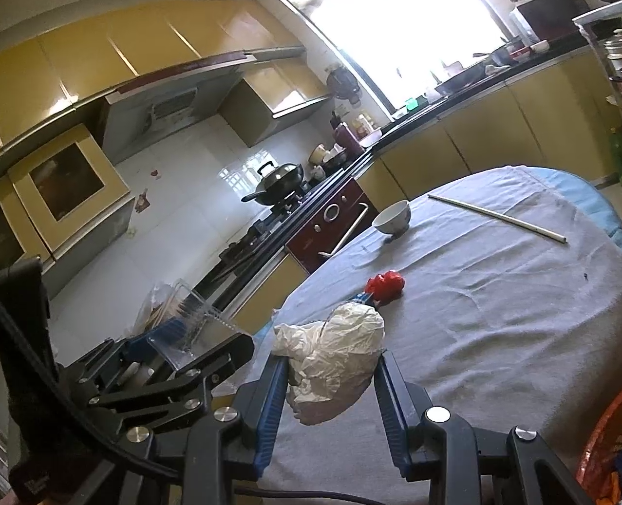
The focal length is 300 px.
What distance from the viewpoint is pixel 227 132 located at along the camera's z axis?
1740 millimetres

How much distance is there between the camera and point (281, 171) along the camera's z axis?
58.48 inches

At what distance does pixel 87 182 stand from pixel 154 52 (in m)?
0.727

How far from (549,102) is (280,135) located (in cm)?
172.7

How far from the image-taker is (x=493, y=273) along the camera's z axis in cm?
38.6

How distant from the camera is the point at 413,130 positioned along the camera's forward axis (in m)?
1.456

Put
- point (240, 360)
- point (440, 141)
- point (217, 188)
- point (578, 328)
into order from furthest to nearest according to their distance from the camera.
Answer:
point (217, 188)
point (440, 141)
point (578, 328)
point (240, 360)

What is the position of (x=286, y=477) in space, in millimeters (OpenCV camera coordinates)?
(-39, 302, 321)

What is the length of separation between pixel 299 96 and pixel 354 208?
3.369ft

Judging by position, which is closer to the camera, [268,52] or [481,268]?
[481,268]

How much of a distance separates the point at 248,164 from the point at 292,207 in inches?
26.43

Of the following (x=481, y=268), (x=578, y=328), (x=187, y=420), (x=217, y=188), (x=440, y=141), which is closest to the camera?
(x=187, y=420)

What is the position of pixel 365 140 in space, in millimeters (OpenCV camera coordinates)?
(332, -707, 1768)

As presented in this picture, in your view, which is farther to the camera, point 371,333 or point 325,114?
point 325,114

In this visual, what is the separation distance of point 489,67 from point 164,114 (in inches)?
64.78

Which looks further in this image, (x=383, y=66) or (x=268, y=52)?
(x=383, y=66)

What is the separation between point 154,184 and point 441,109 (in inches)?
58.89

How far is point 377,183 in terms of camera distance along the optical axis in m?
1.544

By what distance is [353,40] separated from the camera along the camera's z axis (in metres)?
1.804

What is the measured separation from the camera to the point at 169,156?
1437mm

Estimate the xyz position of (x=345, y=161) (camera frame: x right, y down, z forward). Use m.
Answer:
(0.227, -0.626, 1.978)

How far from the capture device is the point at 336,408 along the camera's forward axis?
0.351 ft

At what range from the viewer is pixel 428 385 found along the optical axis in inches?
12.24
